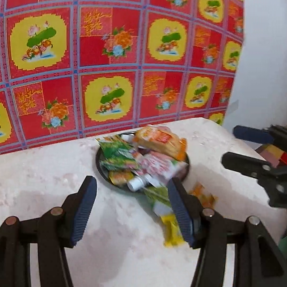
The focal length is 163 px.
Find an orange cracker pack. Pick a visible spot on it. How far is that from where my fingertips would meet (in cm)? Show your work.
Where the fingertips would meet: at (131, 179), depth ≈ 13.1 cm
Orange cracker pack: at (159, 141), depth ≈ 27.9 cm
Forward = object depth − fingertip depth = 27.9 − 13.1 = 14.8 cm
Right of the fingertips ≈ 4.9 cm
Down from the fingertips ≈ -2.8 cm
Distance = √(forward² + right² + down²) = √(14.8² + 4.9² + (-2.8)²) = 15.8 cm
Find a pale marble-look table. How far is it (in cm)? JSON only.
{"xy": [45, 190], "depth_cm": 23.8}
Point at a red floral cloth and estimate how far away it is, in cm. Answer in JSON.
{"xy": [95, 44], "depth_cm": 28.6}
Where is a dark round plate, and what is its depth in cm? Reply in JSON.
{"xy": [101, 172], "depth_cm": 26.2}
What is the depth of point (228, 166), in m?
0.140
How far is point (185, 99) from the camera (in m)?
0.471
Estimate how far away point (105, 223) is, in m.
0.203
